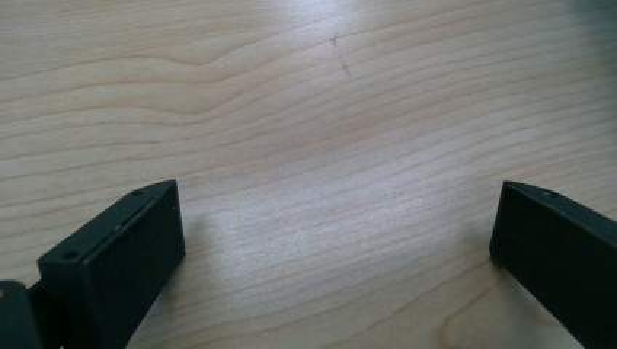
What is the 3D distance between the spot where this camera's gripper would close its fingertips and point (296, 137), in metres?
0.025

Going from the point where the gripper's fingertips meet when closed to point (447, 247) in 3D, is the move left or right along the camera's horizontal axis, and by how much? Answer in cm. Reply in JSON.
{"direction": "right", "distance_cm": 3.3}

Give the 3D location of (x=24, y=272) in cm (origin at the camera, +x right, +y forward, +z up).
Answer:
(-8.6, 9.5, -3.0)

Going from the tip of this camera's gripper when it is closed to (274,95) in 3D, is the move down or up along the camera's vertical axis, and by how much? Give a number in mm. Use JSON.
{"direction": "up", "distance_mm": 38}

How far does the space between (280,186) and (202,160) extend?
29mm

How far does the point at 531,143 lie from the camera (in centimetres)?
11.2

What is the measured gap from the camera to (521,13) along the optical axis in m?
0.143

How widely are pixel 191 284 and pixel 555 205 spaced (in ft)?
0.314

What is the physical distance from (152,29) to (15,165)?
7.5 centimetres

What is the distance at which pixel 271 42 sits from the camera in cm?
13.5

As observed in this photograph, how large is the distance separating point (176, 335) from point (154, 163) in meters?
0.056

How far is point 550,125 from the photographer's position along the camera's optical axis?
11.6cm

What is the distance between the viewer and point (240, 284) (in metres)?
0.093

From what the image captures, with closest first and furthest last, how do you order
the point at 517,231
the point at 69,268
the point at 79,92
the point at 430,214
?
the point at 69,268 < the point at 517,231 < the point at 430,214 < the point at 79,92

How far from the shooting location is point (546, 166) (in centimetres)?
10.8

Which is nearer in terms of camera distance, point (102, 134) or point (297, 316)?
point (297, 316)

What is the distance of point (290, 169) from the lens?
10.8 cm

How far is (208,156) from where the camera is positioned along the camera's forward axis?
0.363ft

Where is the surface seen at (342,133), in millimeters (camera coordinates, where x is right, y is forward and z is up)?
(12, 114, 15)

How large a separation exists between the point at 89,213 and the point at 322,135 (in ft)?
0.269

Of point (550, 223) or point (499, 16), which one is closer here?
point (550, 223)

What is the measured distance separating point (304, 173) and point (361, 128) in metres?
0.027

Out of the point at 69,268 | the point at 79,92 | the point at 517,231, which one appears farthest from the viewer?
the point at 79,92

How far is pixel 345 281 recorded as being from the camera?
9.3cm

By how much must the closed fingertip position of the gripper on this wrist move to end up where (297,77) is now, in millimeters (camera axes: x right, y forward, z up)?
(-14, 12, 46)

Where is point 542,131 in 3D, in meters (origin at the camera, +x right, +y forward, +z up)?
(0.086, 0.115, 0.016)

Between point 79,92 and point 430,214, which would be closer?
point 430,214
